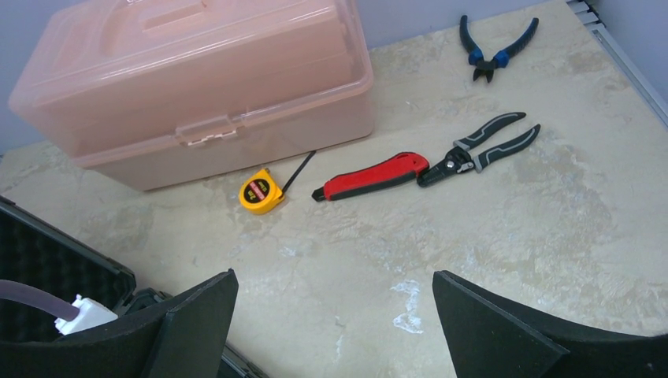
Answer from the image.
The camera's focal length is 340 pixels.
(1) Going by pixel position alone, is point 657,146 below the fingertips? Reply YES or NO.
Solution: NO.
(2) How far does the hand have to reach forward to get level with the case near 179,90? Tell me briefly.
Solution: 11.2 in more.
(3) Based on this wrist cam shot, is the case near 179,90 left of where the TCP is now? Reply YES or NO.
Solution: YES
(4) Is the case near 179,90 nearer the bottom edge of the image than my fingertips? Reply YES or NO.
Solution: NO.
